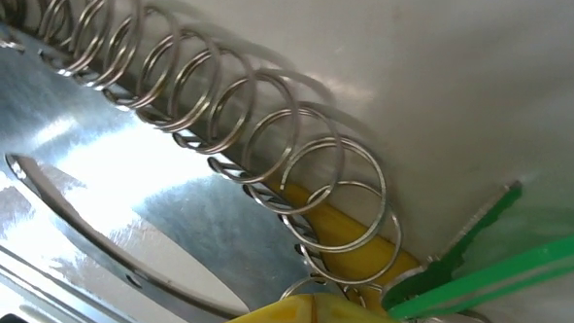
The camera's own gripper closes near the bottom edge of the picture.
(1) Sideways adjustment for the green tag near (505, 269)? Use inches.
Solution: 1.5 inches right.
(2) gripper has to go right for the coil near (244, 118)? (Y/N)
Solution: N.
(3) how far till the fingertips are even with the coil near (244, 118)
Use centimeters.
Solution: About 0.9 centimeters.
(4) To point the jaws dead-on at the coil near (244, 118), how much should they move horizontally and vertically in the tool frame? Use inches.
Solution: 0.6 inches left, then 1.8 inches up.
